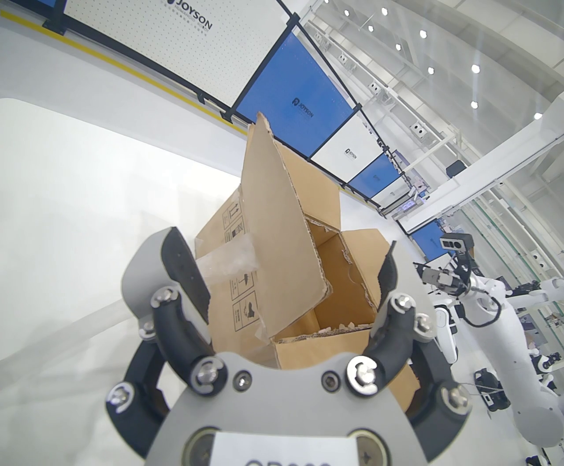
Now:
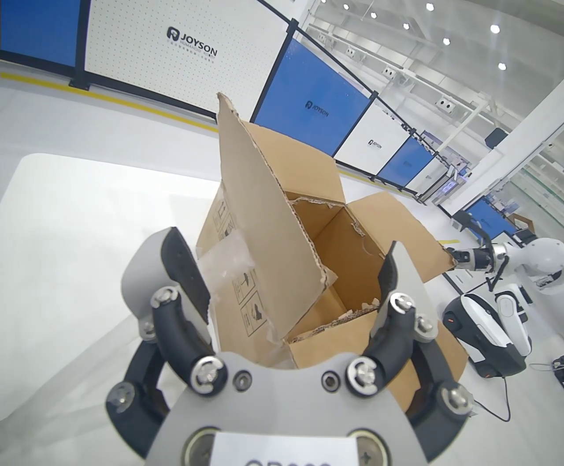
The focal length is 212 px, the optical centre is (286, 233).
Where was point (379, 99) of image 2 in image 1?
[361, 111]
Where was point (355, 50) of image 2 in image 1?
[348, 58]
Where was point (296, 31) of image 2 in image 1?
[295, 25]
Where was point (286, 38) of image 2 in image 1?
[285, 30]
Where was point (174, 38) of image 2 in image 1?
[169, 1]
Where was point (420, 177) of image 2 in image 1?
[385, 192]
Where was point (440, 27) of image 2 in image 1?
[428, 56]
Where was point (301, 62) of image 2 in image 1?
[294, 57]
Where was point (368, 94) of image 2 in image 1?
[352, 105]
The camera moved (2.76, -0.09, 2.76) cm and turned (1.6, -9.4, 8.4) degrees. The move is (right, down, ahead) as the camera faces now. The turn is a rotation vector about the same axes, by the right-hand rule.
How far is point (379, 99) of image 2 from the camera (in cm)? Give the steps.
Same point in image 1: (361, 111)
Lens distortion: small
With the camera's turn undone = (361, 111) rotated by (-1.6, 9.4, -8.4) degrees = (381, 98)
Shift in x = 381 - 379 = 2 px, too small to triangulate
Depth ≈ 269.1 cm
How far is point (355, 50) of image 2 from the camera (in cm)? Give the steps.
Same point in image 1: (348, 58)
Lens distortion: too large to triangulate
Depth ≈ 497.4 cm
